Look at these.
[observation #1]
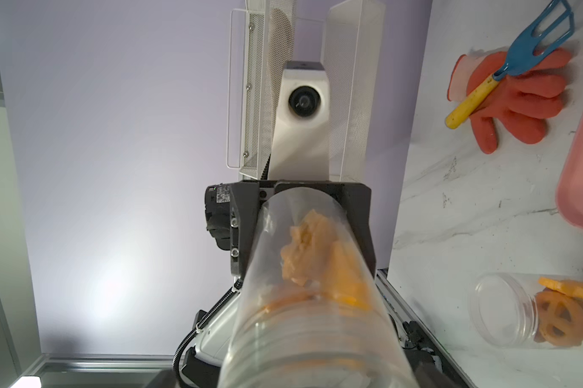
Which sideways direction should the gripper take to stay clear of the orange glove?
left

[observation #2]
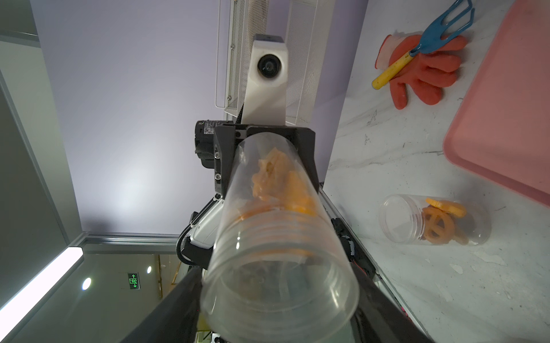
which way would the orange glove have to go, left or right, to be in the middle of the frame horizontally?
left

